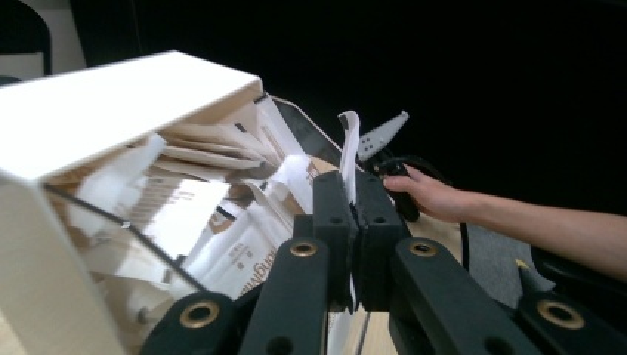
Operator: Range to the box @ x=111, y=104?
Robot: 14 cm.
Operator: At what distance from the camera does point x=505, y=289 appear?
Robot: 138 cm.
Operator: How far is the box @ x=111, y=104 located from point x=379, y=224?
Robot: 13 cm.
